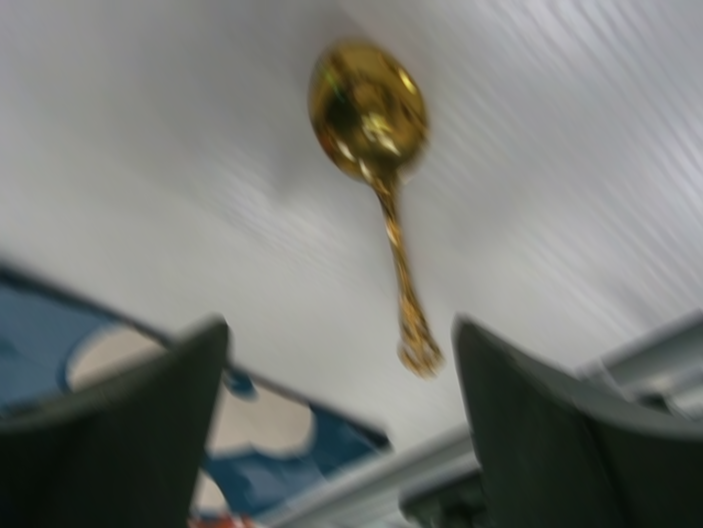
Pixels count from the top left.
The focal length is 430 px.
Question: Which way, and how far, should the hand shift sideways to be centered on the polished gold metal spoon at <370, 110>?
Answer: Right by 0.009 m.

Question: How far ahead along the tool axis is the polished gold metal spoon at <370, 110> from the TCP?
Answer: About 0.030 m.

